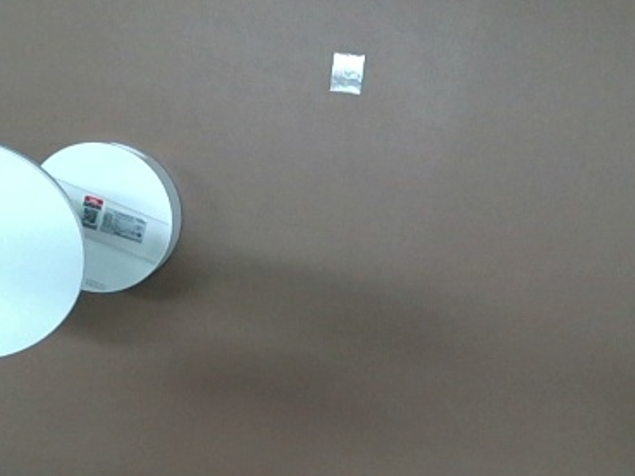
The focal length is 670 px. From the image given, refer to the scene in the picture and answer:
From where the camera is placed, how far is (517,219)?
546 mm

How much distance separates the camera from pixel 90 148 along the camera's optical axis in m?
0.498

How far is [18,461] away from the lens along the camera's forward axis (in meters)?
0.567

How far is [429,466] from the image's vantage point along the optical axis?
0.573 m

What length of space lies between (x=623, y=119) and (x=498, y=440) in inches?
11.11

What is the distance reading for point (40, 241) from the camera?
329mm

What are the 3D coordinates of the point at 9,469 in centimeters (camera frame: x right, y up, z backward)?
(-27.5, -20.7, -56.7)

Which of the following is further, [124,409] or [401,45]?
[124,409]

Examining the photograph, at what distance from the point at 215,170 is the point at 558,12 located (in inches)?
11.39

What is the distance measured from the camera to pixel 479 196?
54.4cm

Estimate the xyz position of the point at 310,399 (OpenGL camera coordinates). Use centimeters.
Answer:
(-0.6, -13.9, -56.3)

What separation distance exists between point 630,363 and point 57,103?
0.517m

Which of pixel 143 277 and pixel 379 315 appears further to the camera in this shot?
pixel 379 315

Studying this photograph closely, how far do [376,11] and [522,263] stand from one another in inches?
9.10

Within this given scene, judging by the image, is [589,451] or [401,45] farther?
[589,451]

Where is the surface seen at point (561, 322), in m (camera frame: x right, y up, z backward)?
(0.202, -0.071, -0.559)

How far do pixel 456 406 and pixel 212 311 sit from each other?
8.78 inches

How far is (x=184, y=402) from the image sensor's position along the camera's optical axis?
0.562 m

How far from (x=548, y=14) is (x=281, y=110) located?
0.706ft

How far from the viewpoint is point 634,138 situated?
539 mm

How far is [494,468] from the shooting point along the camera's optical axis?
575 millimetres
